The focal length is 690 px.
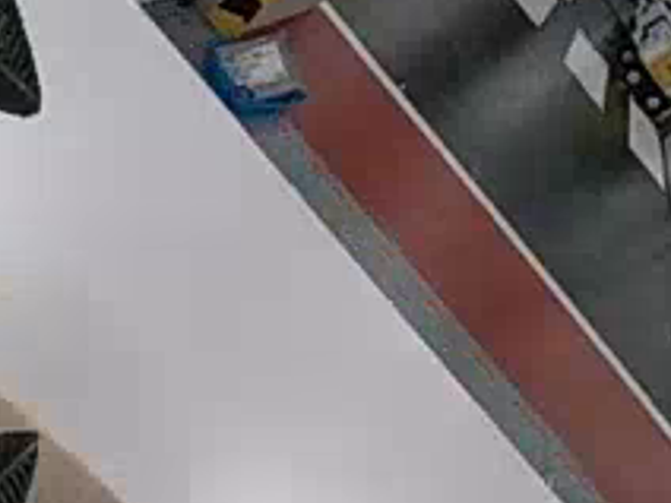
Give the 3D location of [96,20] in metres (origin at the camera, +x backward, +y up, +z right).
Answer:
(-0.434, 0.147, -0.153)

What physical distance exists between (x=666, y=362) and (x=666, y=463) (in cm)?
83.8

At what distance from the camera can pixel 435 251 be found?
8.086 ft

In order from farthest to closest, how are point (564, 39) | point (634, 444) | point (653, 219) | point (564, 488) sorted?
point (564, 39), point (653, 219), point (634, 444), point (564, 488)

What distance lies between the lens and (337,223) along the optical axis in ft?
6.874

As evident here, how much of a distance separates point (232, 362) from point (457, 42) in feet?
13.172

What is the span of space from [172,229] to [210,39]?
73.65 inches

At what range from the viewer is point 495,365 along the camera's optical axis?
233.4 centimetres

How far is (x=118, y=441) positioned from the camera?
292mm

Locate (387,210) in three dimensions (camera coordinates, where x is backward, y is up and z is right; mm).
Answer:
(-2370, 139, 175)

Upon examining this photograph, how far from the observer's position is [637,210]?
5021 millimetres

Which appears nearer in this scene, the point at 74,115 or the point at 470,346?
the point at 74,115

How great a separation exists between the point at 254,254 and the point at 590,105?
5954 mm

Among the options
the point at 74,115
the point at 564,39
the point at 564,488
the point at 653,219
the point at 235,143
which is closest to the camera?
the point at 74,115

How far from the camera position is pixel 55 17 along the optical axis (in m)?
0.408

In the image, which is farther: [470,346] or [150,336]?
[470,346]

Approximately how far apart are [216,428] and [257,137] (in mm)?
1755

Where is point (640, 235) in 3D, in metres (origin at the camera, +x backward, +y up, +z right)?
(-4.746, 0.104, 2.066)

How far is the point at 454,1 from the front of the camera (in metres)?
4.551

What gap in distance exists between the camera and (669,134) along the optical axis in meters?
7.750

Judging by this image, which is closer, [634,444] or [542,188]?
[634,444]

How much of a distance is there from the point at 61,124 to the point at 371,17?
10.267ft

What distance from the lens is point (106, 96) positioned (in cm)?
40.3
